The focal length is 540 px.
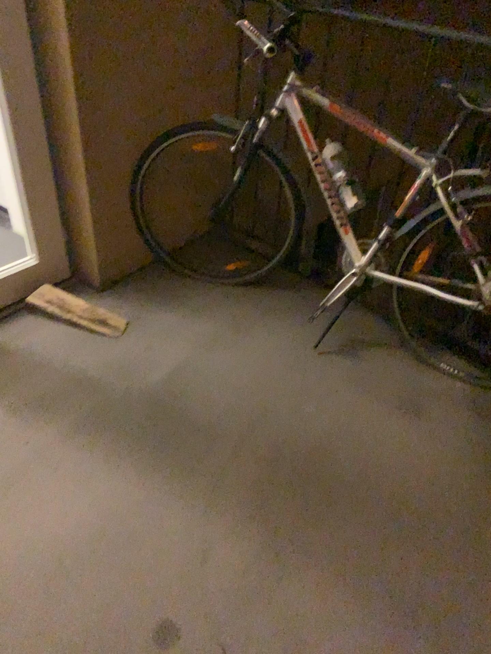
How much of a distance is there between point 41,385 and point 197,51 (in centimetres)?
140

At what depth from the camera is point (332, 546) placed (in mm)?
1390

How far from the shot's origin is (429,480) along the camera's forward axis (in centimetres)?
158

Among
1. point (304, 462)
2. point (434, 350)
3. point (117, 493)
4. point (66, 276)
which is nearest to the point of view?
point (117, 493)

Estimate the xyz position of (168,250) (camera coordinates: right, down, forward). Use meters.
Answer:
(-0.34, -0.31, 2.45)

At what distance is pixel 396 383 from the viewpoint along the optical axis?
1890 millimetres

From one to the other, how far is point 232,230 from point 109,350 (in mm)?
1011

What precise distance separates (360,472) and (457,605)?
0.41m

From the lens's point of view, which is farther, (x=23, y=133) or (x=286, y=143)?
(x=286, y=143)

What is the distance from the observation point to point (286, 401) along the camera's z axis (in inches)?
70.4

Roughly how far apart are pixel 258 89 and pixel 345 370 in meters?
1.33

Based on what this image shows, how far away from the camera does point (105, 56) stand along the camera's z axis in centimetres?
181

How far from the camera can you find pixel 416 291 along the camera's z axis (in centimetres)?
187

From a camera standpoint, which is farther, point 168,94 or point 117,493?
point 168,94

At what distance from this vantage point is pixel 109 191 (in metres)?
2.09

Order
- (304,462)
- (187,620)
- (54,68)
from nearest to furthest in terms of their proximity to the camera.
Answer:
(187,620)
(304,462)
(54,68)

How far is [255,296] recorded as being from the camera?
88.8 inches

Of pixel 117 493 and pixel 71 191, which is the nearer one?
pixel 117 493

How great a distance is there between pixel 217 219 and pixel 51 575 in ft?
4.82

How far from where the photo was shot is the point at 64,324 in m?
2.05

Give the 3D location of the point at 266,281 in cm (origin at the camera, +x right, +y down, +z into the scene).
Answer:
(9, -17, 238)

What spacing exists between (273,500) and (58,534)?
0.56 metres

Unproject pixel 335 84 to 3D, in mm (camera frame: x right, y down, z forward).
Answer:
(497, -1295, 2988)
